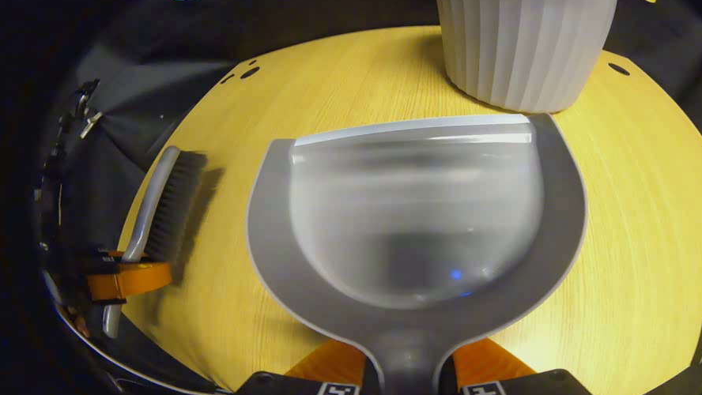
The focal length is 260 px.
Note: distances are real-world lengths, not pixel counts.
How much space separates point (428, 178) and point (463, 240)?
0.05 meters

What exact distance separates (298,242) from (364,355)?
9.7 centimetres

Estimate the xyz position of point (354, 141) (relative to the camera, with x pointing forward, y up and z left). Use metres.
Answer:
(0.173, 0.044, -0.001)

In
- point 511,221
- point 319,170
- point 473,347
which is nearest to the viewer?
point 473,347

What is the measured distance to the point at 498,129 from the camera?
140 mm

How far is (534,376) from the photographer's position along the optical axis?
0.05 metres

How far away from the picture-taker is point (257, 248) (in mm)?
140

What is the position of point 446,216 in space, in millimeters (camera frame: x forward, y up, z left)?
(144, -13, -57)

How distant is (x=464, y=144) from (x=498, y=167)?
2.8cm

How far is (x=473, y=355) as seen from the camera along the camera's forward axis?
0.08 meters

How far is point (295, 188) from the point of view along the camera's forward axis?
0.610 ft

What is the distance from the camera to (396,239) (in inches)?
5.93

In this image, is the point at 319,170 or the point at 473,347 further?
the point at 319,170

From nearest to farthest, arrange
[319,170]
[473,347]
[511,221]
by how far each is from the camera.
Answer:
[473,347] < [511,221] < [319,170]

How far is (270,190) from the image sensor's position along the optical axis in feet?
0.57

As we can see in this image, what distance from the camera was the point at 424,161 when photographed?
0.517 feet

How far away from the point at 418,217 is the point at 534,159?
0.292 ft

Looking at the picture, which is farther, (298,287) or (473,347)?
(298,287)

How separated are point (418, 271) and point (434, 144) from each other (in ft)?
0.30

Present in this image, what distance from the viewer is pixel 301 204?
0.18 metres

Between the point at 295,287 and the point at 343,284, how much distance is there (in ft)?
0.10

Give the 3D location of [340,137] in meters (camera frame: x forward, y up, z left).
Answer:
(0.176, 0.049, 0.009)
